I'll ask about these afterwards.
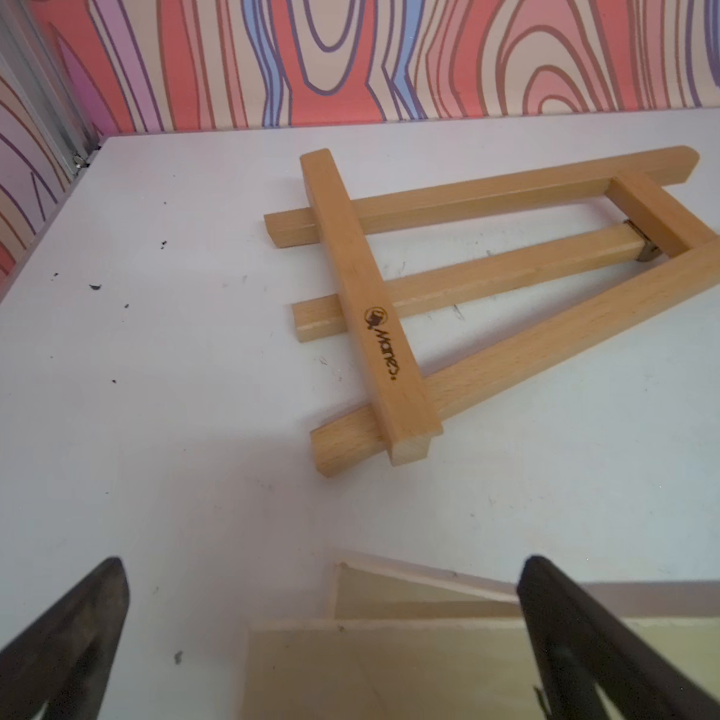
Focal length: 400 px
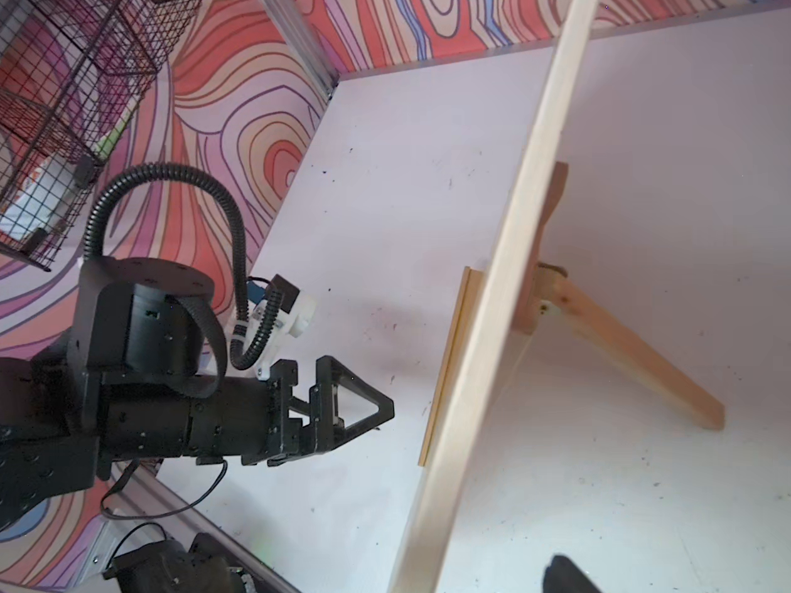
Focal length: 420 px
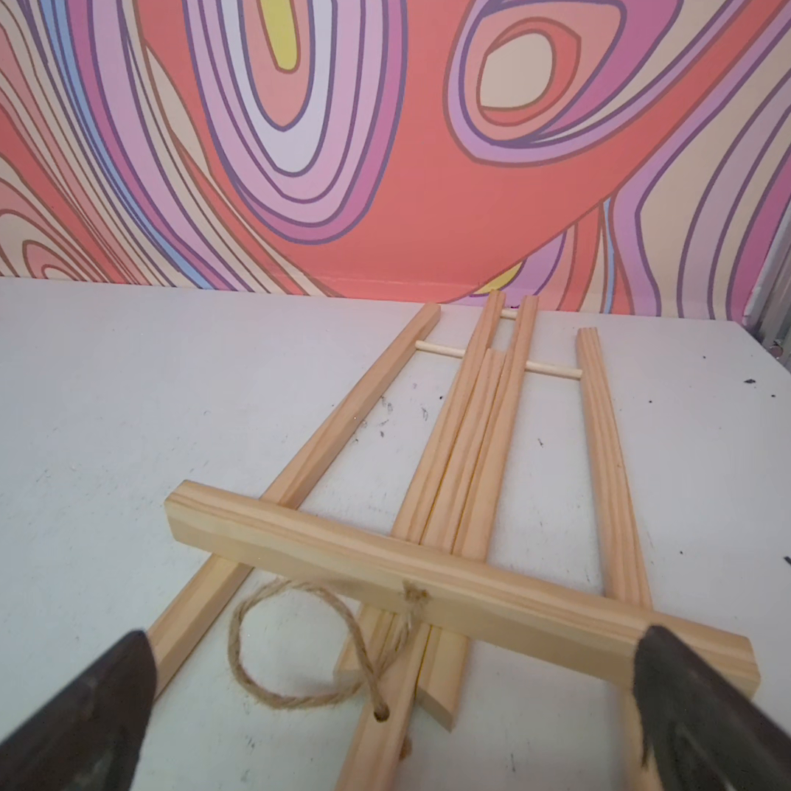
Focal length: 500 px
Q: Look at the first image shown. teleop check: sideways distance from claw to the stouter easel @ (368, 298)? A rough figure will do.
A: right by 0.02 m
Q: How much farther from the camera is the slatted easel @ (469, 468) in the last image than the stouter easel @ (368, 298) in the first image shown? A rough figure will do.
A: 0.09 m
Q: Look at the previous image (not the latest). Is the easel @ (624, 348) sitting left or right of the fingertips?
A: right
